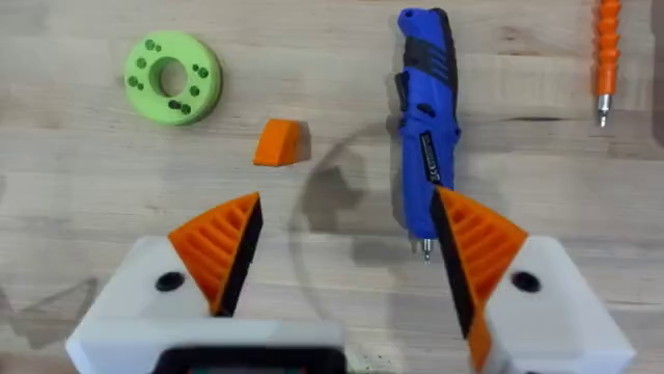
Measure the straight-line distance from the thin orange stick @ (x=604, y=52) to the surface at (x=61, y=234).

roughly 560 mm

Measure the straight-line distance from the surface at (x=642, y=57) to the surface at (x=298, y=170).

roughly 338 mm

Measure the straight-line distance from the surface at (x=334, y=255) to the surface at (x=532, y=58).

roughly 266 mm

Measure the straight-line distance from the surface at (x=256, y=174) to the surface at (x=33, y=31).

roughly 268 mm

